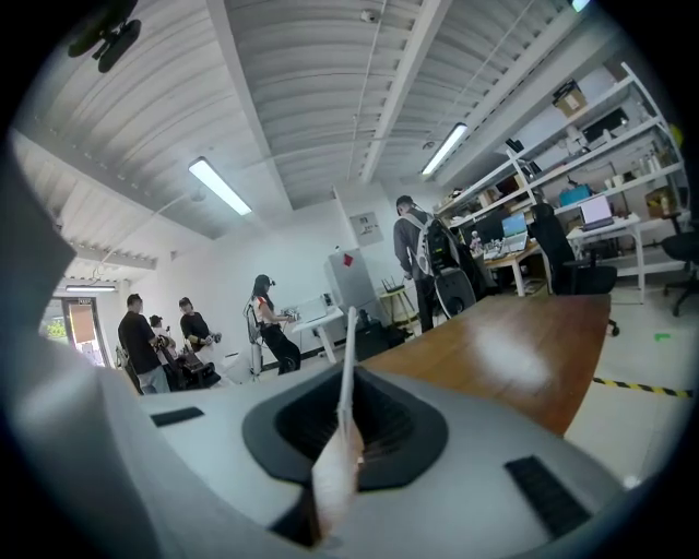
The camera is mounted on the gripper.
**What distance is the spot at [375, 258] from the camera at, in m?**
2.8

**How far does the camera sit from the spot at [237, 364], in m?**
2.2

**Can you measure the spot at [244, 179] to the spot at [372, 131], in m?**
2.0

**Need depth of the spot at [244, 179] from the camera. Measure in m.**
1.9

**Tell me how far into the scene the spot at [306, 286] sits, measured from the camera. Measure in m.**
2.8

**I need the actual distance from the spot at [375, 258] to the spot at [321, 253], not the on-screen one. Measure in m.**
0.9

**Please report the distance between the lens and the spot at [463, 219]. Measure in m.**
2.7

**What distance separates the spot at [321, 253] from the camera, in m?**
2.9

